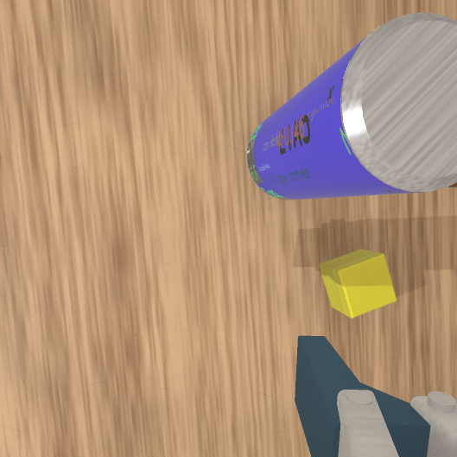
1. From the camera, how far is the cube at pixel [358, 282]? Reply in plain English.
Looks like 9.1 in.
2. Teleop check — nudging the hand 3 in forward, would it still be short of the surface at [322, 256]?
yes
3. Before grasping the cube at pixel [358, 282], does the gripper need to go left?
no
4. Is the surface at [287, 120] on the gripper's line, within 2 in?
no
